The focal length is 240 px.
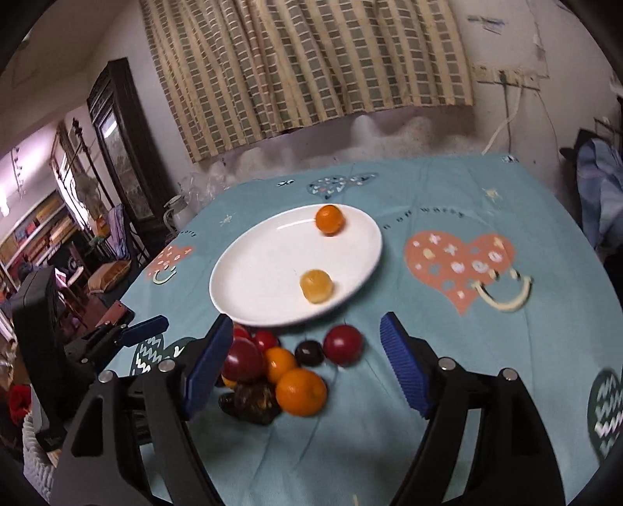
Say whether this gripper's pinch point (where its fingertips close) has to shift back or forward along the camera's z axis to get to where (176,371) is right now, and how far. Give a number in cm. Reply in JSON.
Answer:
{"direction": "back", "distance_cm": 6.2}

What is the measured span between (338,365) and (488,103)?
109.3 centimetres

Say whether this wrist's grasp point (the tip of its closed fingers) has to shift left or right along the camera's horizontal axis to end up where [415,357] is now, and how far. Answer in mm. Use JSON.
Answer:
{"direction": "right", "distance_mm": 38}

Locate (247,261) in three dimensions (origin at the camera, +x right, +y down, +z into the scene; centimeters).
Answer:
(-10.4, 1.2, 39.4)

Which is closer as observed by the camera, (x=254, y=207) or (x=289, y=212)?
(x=289, y=212)

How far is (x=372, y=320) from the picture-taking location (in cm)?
24.0

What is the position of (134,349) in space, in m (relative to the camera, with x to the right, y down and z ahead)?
(-0.298, 0.162, 0.304)

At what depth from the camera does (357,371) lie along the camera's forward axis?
0.20m

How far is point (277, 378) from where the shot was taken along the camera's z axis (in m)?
0.20

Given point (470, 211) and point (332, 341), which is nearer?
point (332, 341)

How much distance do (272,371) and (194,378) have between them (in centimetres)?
14.8

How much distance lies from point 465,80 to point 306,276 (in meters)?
0.87

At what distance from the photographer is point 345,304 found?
0.27 m

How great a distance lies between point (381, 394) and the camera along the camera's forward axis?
0.17 m

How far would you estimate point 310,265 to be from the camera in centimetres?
34.1

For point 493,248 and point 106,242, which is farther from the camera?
point 106,242

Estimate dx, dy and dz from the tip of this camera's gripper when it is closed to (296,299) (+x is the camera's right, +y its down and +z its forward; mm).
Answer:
(-17, 20, 167)

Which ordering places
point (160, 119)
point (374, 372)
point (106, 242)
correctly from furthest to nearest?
point (106, 242) → point (160, 119) → point (374, 372)

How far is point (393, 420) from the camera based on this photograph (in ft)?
0.50

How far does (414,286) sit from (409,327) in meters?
0.06

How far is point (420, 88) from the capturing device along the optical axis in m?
0.61

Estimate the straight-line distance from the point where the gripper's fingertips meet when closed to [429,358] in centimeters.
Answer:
7.0

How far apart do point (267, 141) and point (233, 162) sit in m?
0.26

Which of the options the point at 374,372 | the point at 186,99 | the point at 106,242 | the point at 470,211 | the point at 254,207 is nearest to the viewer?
the point at 374,372

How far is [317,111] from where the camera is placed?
32.14 inches

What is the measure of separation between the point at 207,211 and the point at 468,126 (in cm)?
105.9

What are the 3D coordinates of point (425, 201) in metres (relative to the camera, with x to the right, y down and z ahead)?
(0.196, -0.089, 0.362)
